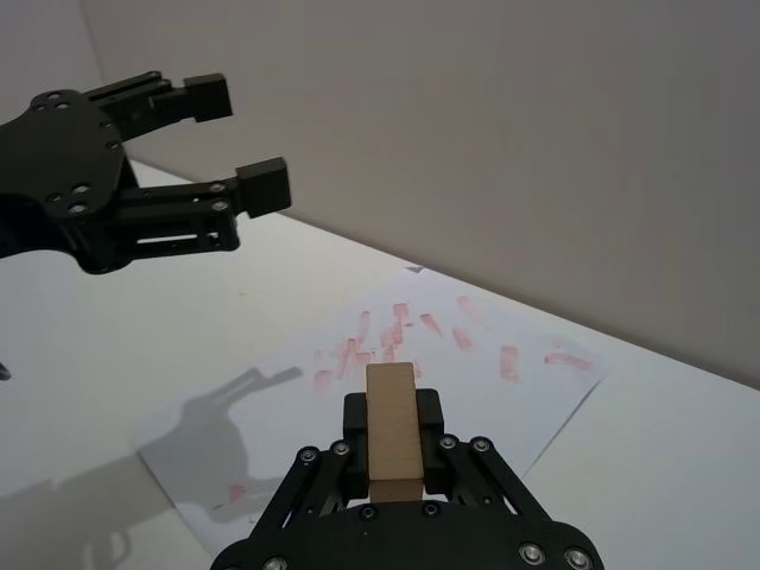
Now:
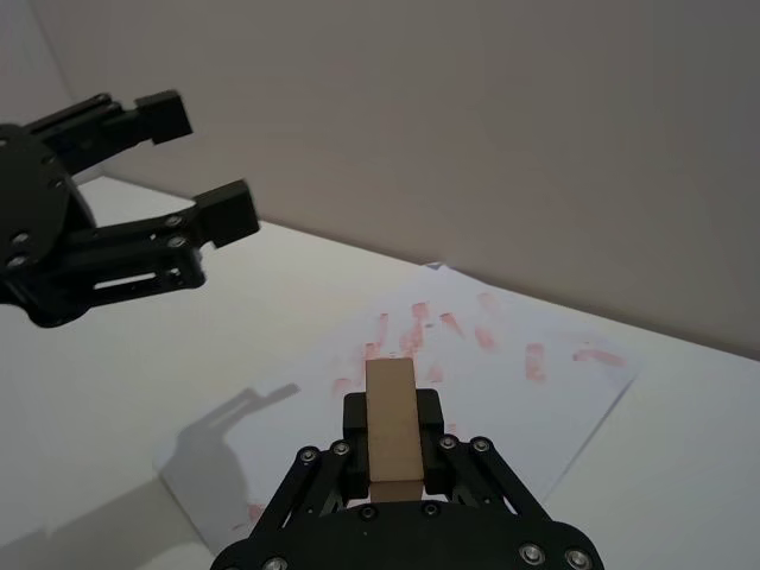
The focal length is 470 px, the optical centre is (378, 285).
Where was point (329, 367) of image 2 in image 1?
[311, 359]
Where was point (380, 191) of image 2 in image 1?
[368, 194]
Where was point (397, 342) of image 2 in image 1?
[378, 339]
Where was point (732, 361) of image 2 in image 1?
[689, 369]
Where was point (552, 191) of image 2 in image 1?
[532, 202]
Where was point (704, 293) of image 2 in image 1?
[667, 305]
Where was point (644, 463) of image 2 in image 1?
[604, 459]
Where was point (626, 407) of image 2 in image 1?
[591, 408]
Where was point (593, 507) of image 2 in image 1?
[555, 498]
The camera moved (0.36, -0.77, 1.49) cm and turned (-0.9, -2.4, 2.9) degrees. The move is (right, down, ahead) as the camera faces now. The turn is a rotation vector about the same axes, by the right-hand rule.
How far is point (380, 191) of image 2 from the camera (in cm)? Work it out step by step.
Match in image 1: (368, 194)
Lens distortion: small
Without the rotation = (368, 194) rotated by (0.9, 2.4, -2.9) degrees = (383, 186)
Parallax in y = 186 − 191 = -5 px, too small to triangulate
Estimated depth ≈ 46.4 cm
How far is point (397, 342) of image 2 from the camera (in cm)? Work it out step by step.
Match in image 1: (378, 339)
Lens distortion: small
Without the rotation = (378, 339) rotated by (0.9, 2.4, -2.9) degrees = (400, 331)
Parallax in y = 331 − 342 = -11 px
Pixels from centre = 331 − 285 = 46 px
Depth = (focal length × move down − pixels from centre × move ahead) ÷ parallax = (470 × (-0.77) − 46 × 1.49) ÷ (-11) = (-361.9 − 68.54) ÷ (-11) = -430.44 ÷ (-11) = 39.1 cm
